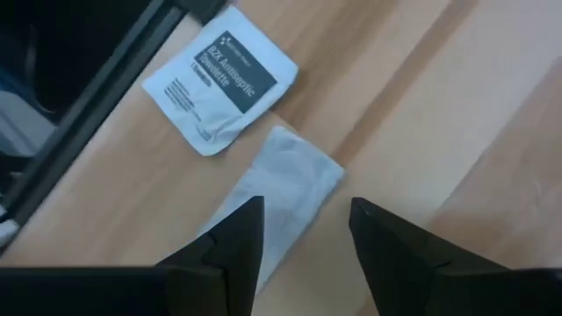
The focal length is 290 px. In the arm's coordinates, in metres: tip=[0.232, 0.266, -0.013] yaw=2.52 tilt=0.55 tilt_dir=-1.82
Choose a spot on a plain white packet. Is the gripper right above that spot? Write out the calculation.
Plain white packet: at (281, 197)
Spot straight below the gripper: (310, 209)
Gap right in the picture: about -0.010 m
Gap up in the picture: about 0.005 m
Picture right, in the arm's axes = (cos(yaw), sin(yaw)) = (cos(2.52), sin(2.52)) = (-0.813, 0.582)
Picture up, in the arm's axes = (-sin(yaw), cos(yaw)) = (-0.582, -0.813)
Move = gap right * picture right + gap up * picture up = -0.010 * (-0.813, 0.582) + 0.005 * (-0.582, -0.813) = (0.005, -0.010) m
New position = tip + move = (0.232, 0.266) + (0.005, -0.010) = (0.237, 0.256) m
Distance to move = sqrt(0.005^2 + (-0.010)^2) = 0.011 m
Lined up (within 0.02 m)? 0.011 < 0.02, so yes
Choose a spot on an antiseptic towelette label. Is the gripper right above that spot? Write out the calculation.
Antiseptic towelette label: at (219, 78)
Spot straight below the gripper: (310, 209)
Gap right in the picture: about -0.035 m
Gap up in the picture: about 0.052 m
Picture right, in the arm's axes = (cos(yaw), sin(yaw)) = (cos(2.52), sin(2.52)) = (-0.813, 0.582)
Picture up, in the arm's axes = (-sin(yaw), cos(yaw)) = (-0.582, -0.813)
Move = gap right * picture right + gap up * picture up = -0.035 * (-0.813, 0.582) + 0.052 * (-0.582, -0.813) = (-0.002, -0.063) m
New position = tip + move = (0.232, 0.266) + (-0.002, -0.063) = (0.230, 0.203) m
Distance to move = sqrt((-0.002)^2 + (-0.063)^2) = 0.063 m
Lined up (within 0.02 m)? 0.063 >= 0.02, so no
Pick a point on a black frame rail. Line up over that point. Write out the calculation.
Black frame rail: at (79, 114)
Spot straight below the gripper: (310, 209)
Gap right in the picture: about -0.105 m
Gap up in the picture: about 0.043 m
Picture right, in the arm's axes = (cos(yaw), sin(yaw)) = (cos(2.52), sin(2.52)) = (-0.813, 0.582)
Picture up, in the arm's axes = (-sin(yaw), cos(yaw)) = (-0.582, -0.813)
Move = gap right * picture right + gap up * picture up = -0.105 * (-0.813, 0.582) + 0.043 * (-0.582, -0.813) = (0.060, -0.096) m
New position = tip + move = (0.232, 0.266) + (0.060, -0.096) = (0.292, 0.170) m
Distance to move = sqrt(0.060^2 + (-0.096)^2) = 0.113 m
Already lined up (within 0.02 m)? 0.113 >= 0.02, so no
